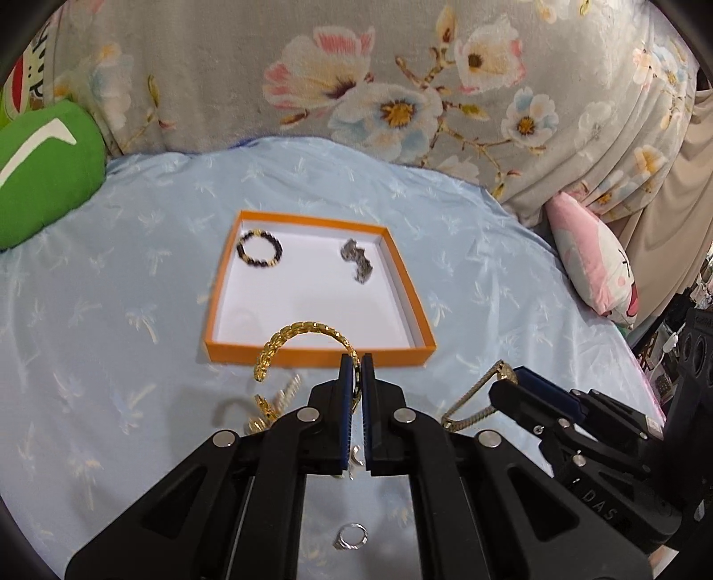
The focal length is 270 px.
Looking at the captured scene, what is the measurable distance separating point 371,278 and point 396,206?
185 mm

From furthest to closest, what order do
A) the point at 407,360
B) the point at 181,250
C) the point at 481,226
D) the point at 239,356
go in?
the point at 481,226
the point at 181,250
the point at 407,360
the point at 239,356

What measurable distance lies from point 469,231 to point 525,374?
0.40m

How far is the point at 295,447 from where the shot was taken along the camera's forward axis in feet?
0.21

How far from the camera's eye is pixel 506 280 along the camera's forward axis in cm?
45.1

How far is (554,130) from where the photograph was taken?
45.5 cm

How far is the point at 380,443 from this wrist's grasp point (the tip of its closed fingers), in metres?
0.06

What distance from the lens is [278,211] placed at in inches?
15.39

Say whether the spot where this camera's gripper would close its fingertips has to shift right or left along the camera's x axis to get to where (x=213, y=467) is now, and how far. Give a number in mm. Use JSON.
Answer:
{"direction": "left", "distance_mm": 37}

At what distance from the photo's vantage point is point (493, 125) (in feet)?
1.54

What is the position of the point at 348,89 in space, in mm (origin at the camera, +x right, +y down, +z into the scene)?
(-15, -362, 398)

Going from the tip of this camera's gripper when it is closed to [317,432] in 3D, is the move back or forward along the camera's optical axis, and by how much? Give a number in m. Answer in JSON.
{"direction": "back", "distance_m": 0.057}

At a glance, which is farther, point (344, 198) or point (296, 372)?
point (344, 198)

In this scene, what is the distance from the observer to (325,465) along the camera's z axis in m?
0.07

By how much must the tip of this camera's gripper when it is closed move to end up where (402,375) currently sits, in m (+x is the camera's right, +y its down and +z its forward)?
(0.044, 0.048, 0.123)

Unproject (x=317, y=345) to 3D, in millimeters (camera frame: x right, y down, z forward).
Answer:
(-38, 52, 255)

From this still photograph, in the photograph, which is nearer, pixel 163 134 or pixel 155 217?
pixel 155 217

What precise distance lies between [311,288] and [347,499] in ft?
0.71

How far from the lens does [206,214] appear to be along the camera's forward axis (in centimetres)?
33.8

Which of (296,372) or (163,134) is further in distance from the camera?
(163,134)

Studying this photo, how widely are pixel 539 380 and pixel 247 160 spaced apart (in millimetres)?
518

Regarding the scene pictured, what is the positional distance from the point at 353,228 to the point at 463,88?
1.230 ft

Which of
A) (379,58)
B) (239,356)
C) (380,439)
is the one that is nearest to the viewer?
(380,439)

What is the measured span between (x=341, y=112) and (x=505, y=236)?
1.493 feet

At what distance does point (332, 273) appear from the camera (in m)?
0.33

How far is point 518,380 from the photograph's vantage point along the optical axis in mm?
142

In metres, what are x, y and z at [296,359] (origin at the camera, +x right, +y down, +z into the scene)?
(-0.050, 0.058, 0.221)
